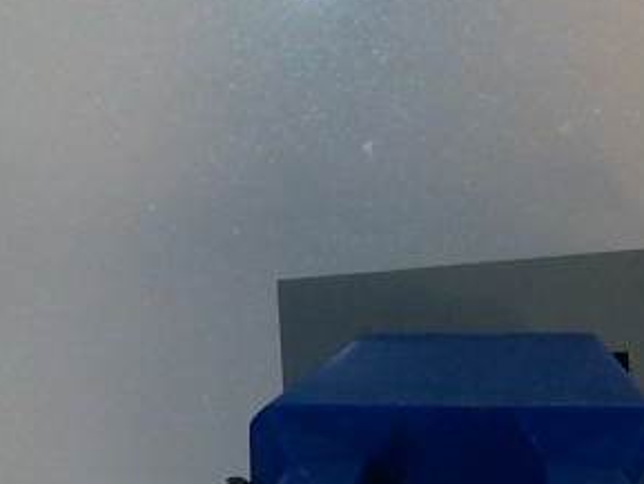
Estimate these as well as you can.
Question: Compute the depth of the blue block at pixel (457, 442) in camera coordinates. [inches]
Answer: 3 in

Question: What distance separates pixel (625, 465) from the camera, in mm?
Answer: 81 mm

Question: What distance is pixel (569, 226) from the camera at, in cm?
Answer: 24 cm

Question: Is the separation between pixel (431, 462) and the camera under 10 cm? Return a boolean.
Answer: true

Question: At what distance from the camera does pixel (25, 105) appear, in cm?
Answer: 30 cm

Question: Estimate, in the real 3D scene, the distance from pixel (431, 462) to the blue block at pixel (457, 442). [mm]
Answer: 3 mm

